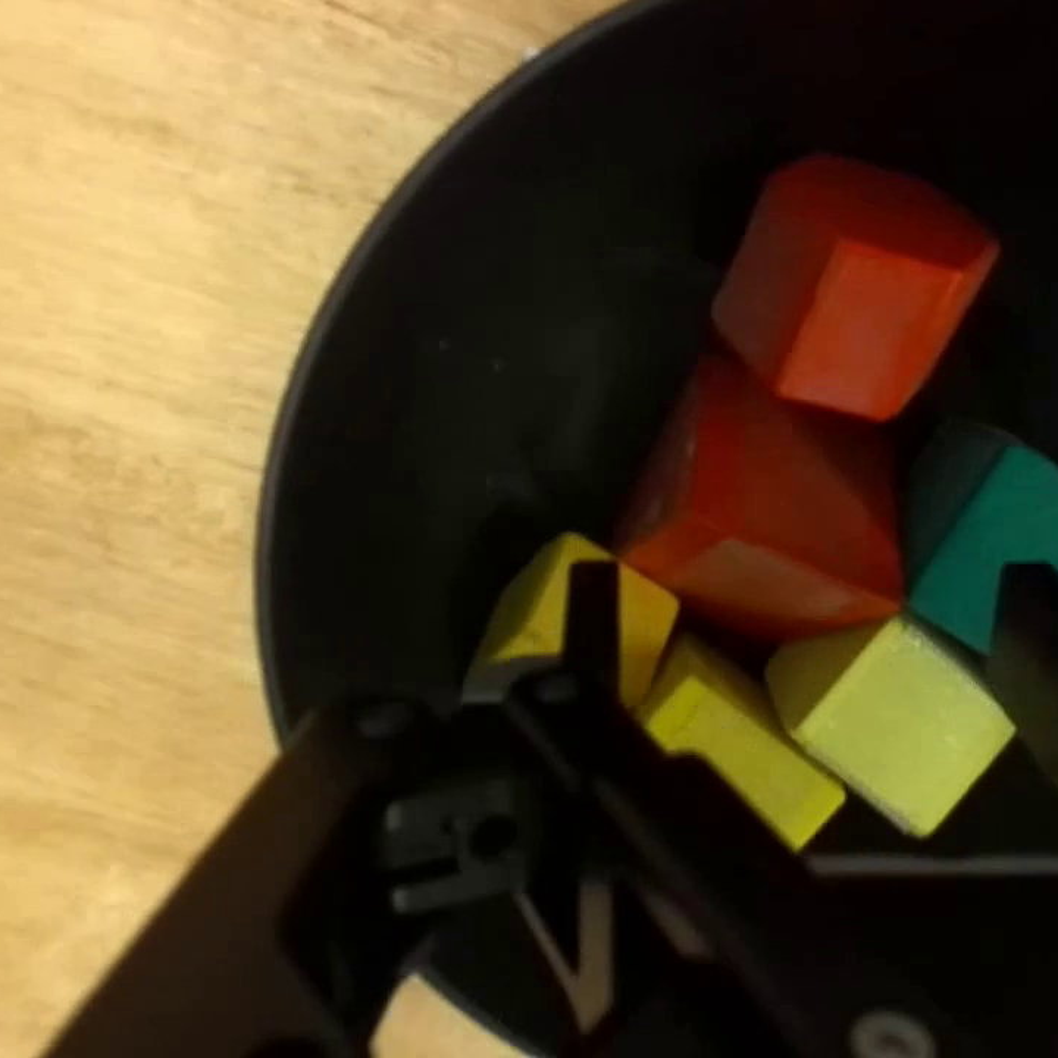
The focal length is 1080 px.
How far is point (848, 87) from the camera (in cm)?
16.0
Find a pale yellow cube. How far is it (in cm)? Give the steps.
Pixel: (901, 720)
Opposite edges: (829, 772), (938, 644)
Apparent size = sqrt((938 - 829)**2 + (772 - 644)**2) = 168 px
Physical size ~ 2.8 cm
Depth = focal length * physical size / apparent size = 1080 * 2.8 / 168 = 18.0 cm
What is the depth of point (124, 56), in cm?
18.0
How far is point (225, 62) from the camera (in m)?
0.181
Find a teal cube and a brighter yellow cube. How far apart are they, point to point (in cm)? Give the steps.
Teal cube: at (1010, 529), depth ~ 17.4 cm
Brighter yellow cube: at (739, 741), depth ~ 17.9 cm
Difference in the image plane ~ 5.6 cm
Depth difference = 17.9 - 17.4 = 0.5 cm
Straight-line distance = sqrt(difference in the image plane**2 + depth difference**2) = sqrt(5.6**2 + 0.5**2) = 5.6 cm
